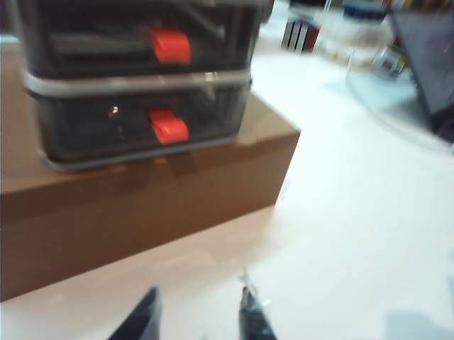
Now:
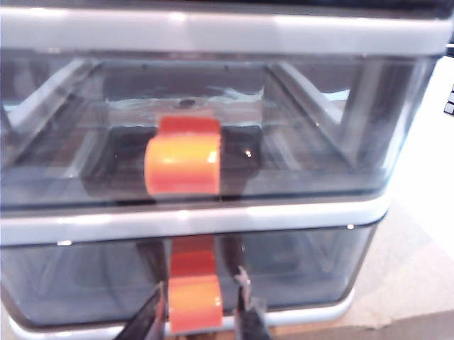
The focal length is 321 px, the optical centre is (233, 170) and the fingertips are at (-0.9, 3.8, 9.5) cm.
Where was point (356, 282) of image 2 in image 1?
[241, 123]
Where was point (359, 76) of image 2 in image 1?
[232, 15]
